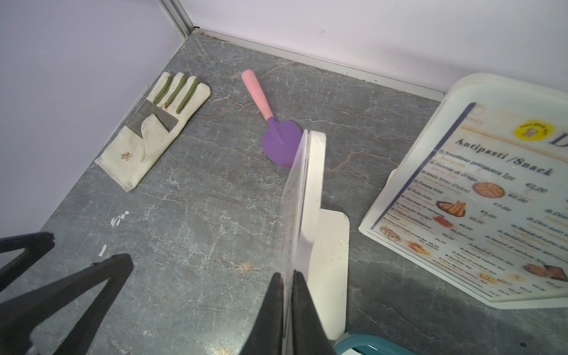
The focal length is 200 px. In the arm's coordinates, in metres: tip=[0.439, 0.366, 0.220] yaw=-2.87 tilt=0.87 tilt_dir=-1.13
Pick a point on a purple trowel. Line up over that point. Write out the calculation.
Purple trowel: at (282, 136)
Spot straight below the gripper: (314, 270)
Offset right in the image ≈ -0.045 m
Offset up in the image ≈ 0.199 m
Image right, in the arm's axes = (cos(yaw), sin(yaw)) = (cos(-2.87), sin(-2.87)) = (-0.963, -0.268)
Image up, in the arm's axes = (-sin(yaw), cos(yaw)) = (0.268, -0.963)
Move = offset right × image right + offset up × image up = -0.045 × (-0.963, -0.268) + 0.199 × (0.268, -0.963) = (0.097, -0.180) m
Goal = tip + move = (0.439, 0.366) + (0.097, -0.180) = (0.536, 0.186) m
Distance to move = √(0.097² + (-0.180)²) = 0.204 m
Lined up before moving (within 0.02 m)? 0.204 ≥ 0.02, so no
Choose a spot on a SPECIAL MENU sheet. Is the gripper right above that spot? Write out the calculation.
SPECIAL MENU sheet: at (478, 212)
Spot straight below the gripper: (314, 270)
Offset right in the image ≈ 0.137 m
Offset up in the image ≈ 0.044 m
Image right, in the arm's axes = (cos(yaw), sin(yaw)) = (cos(-2.87), sin(-2.87)) = (-0.963, -0.268)
Image up, in the arm's axes = (-sin(yaw), cos(yaw)) = (0.268, -0.963)
Move = offset right × image right + offset up × image up = 0.137 × (-0.963, -0.268) + 0.044 × (0.268, -0.963) = (-0.120, -0.079) m
Goal = tip + move = (0.439, 0.366) + (-0.120, -0.079) = (0.319, 0.287) m
Distance to move = √((-0.120)² + (-0.079)²) = 0.144 m
Lined up (within 0.02 m)? 0.144 ≥ 0.02, so no
